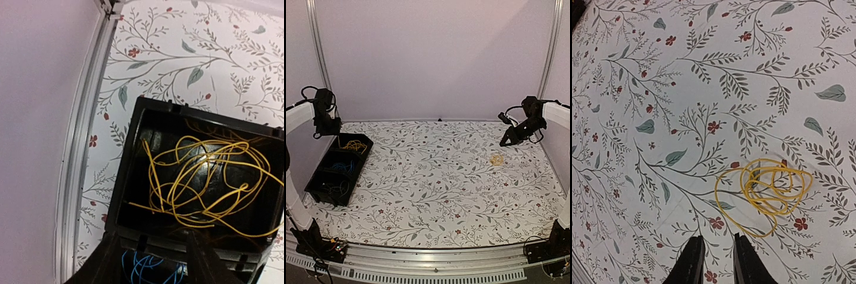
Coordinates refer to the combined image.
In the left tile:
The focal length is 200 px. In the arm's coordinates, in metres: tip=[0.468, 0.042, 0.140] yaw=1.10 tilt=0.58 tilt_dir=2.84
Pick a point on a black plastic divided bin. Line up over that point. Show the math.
Black plastic divided bin: pixel (134, 136)
Spot straight below the gripper: (166, 199)
Error right in the picture ~ -0.023 m
Error up in the picture ~ 0.062 m
Picture right, in the arm's axes = (cos(yaw), sin(yaw)) = (cos(1.10), sin(1.10)) = (0.454, 0.891)
Picture up, in the arm's axes = (-sin(yaw), cos(yaw)) = (-0.891, 0.454)
Move = error right * picture right + error up * picture up = -0.023 * (0.454, 0.891) + 0.062 * (-0.891, 0.454) = (-0.066, 0.008) m
Target = tip + move = (0.468, 0.042) + (-0.066, 0.008) = (0.402, 0.050) m
Length of the move = sqrt((-0.066)**2 + 0.008**2) = 0.066 m
Lined up to begin with (within 0.02 m)? 0.066 >= 0.02, so no
